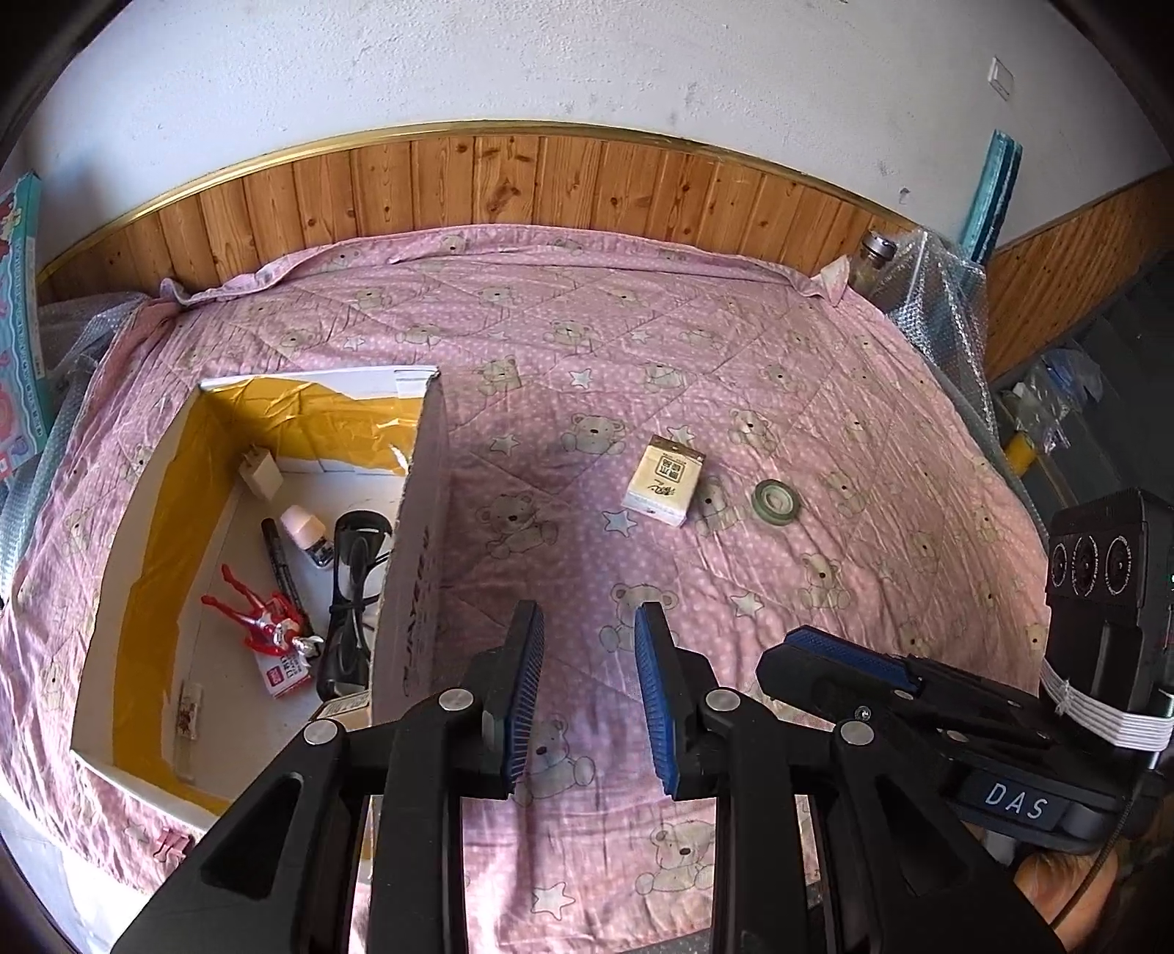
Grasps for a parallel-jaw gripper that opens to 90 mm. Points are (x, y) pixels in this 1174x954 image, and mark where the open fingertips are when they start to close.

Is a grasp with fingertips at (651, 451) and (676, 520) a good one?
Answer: No

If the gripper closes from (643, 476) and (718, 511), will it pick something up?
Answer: No

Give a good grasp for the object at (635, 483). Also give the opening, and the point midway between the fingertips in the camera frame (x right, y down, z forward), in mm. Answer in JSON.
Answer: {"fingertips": [[625, 468], [701, 498]], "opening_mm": 74, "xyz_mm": [69, -13, 401]}

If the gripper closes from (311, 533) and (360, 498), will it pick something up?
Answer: No

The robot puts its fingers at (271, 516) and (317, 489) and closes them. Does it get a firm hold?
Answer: No

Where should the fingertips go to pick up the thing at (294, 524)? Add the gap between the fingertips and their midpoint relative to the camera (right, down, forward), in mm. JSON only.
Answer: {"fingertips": [[288, 554], [328, 517]], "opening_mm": 46, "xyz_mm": [-224, 31, 313]}

